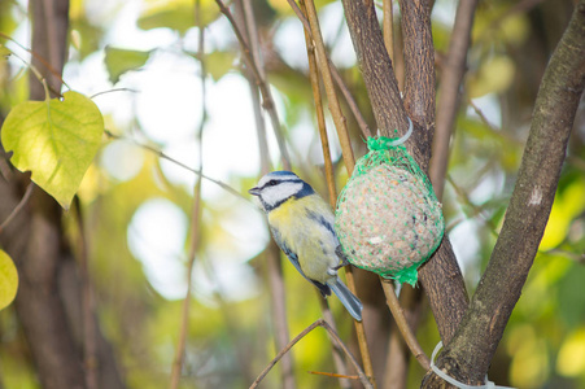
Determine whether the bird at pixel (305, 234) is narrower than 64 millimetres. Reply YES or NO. YES
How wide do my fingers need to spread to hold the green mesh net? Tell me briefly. 60 millimetres or so.
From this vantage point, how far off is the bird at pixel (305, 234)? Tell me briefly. Depth: 620 millimetres.
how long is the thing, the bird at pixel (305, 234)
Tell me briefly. 118 millimetres end to end.
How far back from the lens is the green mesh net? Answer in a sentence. Its depth is about 511 millimetres.
